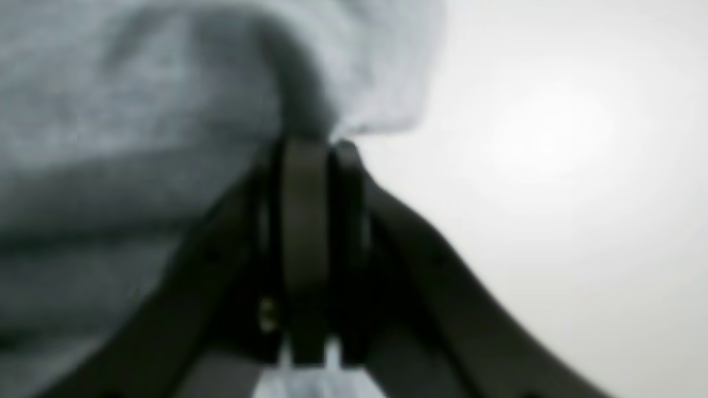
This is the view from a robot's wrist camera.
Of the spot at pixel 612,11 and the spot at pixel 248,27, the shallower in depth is the spot at pixel 248,27.
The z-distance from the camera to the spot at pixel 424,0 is 0.180 m.
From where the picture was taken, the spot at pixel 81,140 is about 0.136 m away.
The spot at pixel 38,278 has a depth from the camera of 0.134 m.
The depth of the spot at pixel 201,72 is 0.139 m.
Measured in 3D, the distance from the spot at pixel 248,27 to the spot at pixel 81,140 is 0.053 m.
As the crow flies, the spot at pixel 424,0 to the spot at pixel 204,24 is 0.078 m.
